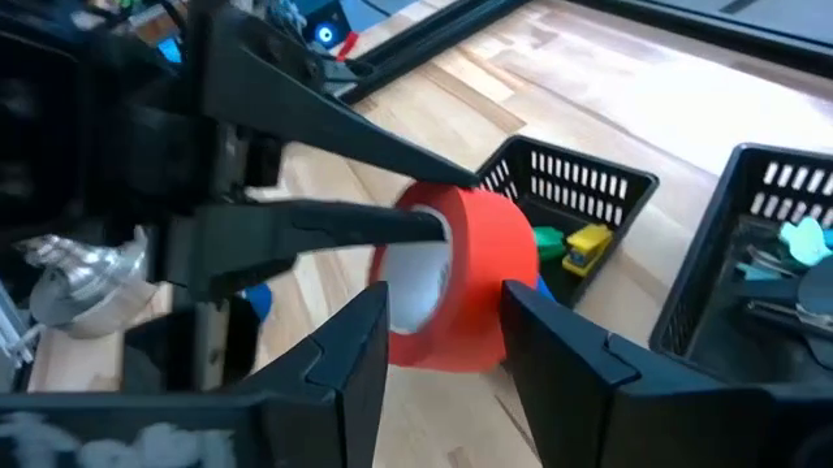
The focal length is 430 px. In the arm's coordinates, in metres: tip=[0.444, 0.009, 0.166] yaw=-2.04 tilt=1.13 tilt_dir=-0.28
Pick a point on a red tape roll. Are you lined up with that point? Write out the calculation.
Red tape roll: at (432, 268)
Spot straight below the gripper: (458, 309)
Gap right in the picture ≈ -0.010 m
Gap up in the picture ≈ 0.025 m
Picture right, in the arm's axes = (cos(yaw), sin(yaw)) = (cos(-2.04), sin(-2.04)) = (-0.452, -0.892)
Picture up, in the arm's axes = (-sin(yaw), cos(yaw)) = (0.892, -0.452)
Move = gap right × picture right + gap up × picture up = -0.010 × (-0.452, -0.892) + 0.025 × (0.892, -0.452) = (0.027, -0.002) m
Target = tip + move = (0.444, 0.009) + (0.027, -0.002) = (0.471, 0.007) m
Distance to move = √(0.027² + (-0.002)²) = 0.027 m
Lined up (within 0.02 m)? 0.027 ≥ 0.02, so no
